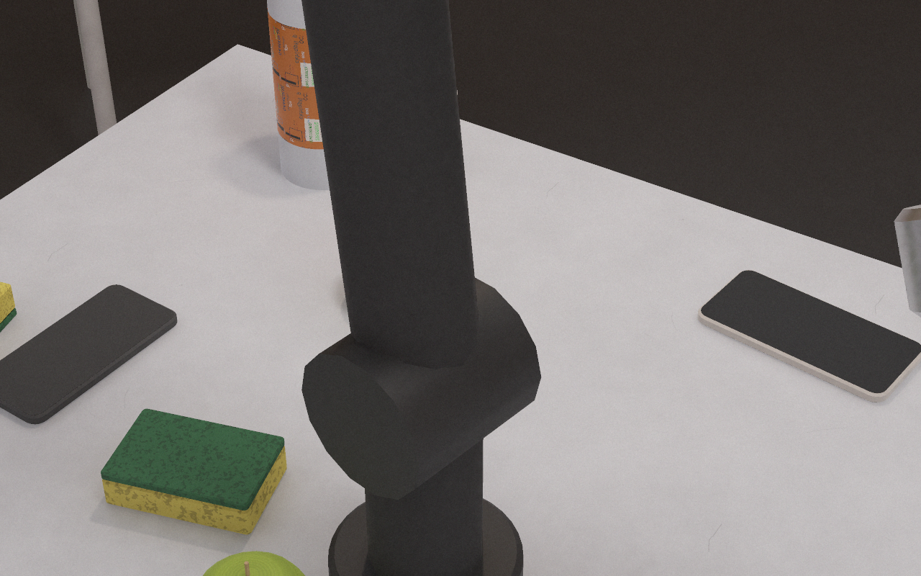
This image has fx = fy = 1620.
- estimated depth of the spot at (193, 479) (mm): 1034
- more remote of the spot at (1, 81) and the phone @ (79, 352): spot at (1, 81)
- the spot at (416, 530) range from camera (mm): 918
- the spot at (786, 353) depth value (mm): 1163
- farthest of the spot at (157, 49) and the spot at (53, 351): spot at (157, 49)
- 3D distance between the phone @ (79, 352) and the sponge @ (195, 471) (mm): 178
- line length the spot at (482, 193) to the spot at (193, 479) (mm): 411
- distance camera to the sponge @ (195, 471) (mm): 1040
